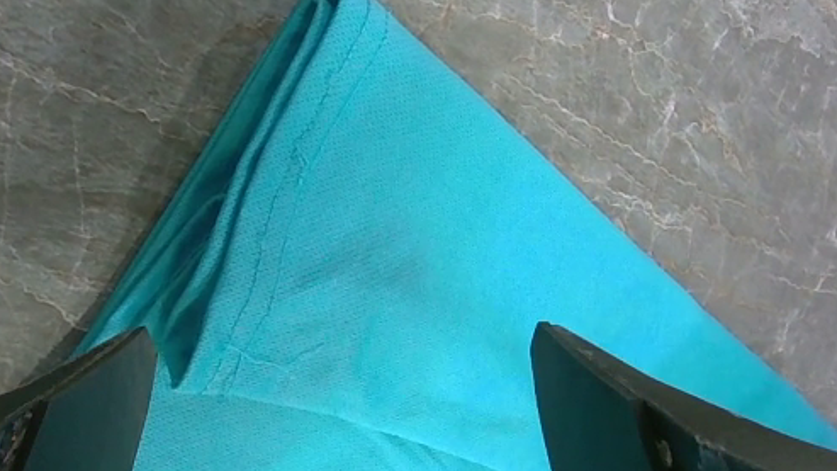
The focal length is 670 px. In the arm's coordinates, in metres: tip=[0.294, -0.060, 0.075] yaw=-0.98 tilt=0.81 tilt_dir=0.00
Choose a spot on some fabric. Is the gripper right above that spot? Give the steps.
Fabric: pixel (347, 276)
Going straight down, the gripper lands at: (265, 298)
Gap right in the picture ≈ 0.029 m
Gap up in the picture ≈ 0.001 m
Picture right, in the arm's axes = (cos(yaw), sin(yaw)) = (cos(-0.98), sin(-0.98)) = (0.557, -0.830)
Picture up, in the arm's axes = (-sin(yaw), cos(yaw)) = (0.830, 0.557)
Move = gap right · picture right + gap up · picture up = 0.029 · (0.557, -0.830) + 0.001 · (0.830, 0.557) = (0.017, -0.024) m
Target = tip + move = (0.294, -0.060) + (0.017, -0.024) = (0.311, -0.084) m
Length of the move = √(0.017² + (-0.024)²) = 0.029 m
Lined up (within 0.02 m)? 0.029 ≥ 0.02, so no
